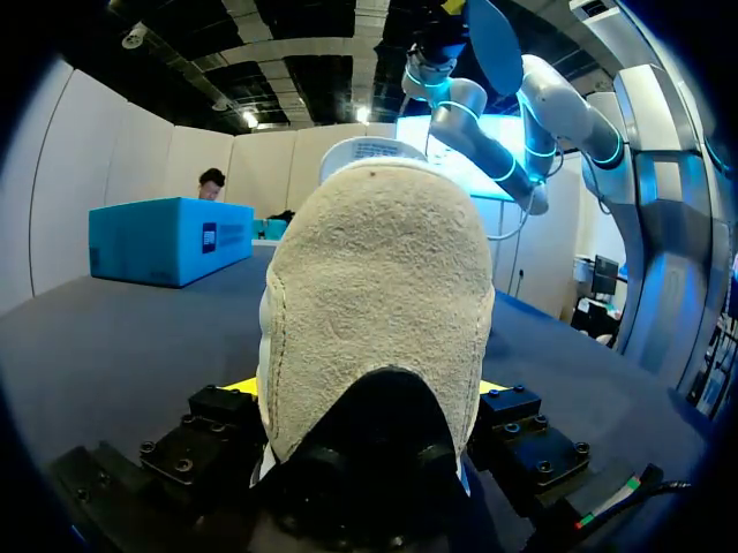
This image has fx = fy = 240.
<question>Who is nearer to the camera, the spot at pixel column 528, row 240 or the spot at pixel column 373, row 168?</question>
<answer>the spot at pixel column 373, row 168</answer>
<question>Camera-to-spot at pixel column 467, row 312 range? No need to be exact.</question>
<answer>64 mm</answer>
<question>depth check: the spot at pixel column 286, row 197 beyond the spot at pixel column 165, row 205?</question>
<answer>yes</answer>
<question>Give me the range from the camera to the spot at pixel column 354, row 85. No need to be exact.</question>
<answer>3459 mm</answer>
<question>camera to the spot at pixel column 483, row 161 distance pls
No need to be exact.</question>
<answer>464 mm</answer>
